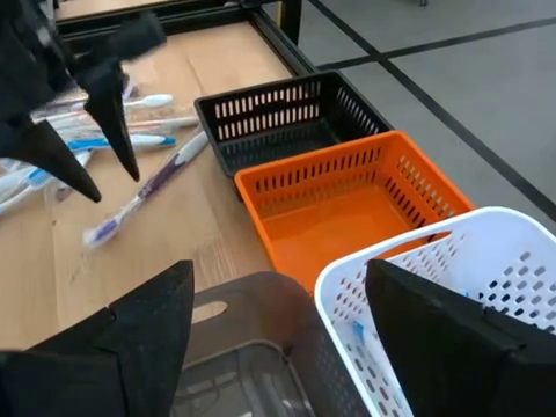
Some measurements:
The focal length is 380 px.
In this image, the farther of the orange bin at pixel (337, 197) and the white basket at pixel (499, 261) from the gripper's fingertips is the orange bin.
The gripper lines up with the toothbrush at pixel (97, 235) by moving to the left.
